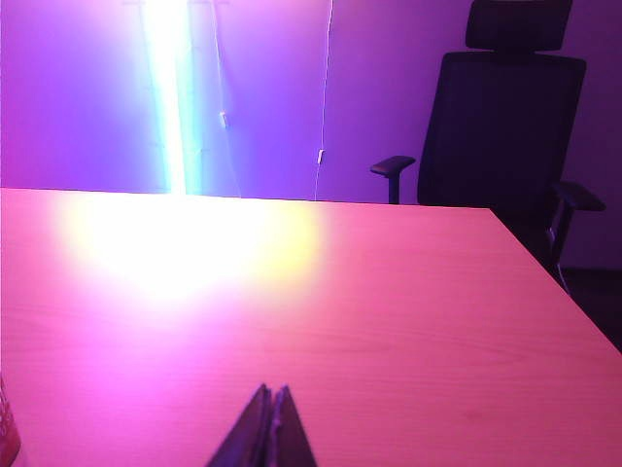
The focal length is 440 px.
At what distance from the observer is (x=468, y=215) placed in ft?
2.29

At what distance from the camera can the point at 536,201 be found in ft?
4.85

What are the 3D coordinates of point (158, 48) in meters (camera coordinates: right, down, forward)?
(-0.620, -0.723, 1.747)

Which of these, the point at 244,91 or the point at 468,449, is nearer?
the point at 468,449

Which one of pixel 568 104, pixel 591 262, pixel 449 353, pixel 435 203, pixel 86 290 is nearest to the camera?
pixel 449 353

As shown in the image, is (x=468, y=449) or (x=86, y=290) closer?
(x=468, y=449)

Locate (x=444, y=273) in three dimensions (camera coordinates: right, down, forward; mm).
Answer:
(151, 49, 521)

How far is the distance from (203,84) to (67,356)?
1.62m

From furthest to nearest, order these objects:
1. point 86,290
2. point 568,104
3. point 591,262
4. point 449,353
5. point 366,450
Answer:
point 591,262 → point 568,104 → point 86,290 → point 449,353 → point 366,450

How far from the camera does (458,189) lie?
159.2 centimetres

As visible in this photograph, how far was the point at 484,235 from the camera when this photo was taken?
62.7 centimetres

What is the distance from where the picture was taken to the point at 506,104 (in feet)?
4.79

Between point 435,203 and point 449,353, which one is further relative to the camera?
point 435,203

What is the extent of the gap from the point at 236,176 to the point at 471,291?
158.4 cm

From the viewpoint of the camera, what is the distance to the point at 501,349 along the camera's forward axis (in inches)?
15.61

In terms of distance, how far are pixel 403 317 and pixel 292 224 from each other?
0.851ft

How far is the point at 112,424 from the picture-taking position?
0.31 metres

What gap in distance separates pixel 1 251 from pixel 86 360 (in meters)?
0.27

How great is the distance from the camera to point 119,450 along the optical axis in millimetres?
288

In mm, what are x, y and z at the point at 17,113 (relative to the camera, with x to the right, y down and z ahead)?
(-1261, -501, 1870)

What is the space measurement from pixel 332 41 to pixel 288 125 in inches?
14.59

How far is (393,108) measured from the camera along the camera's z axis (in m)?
1.80

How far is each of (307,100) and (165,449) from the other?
1664mm
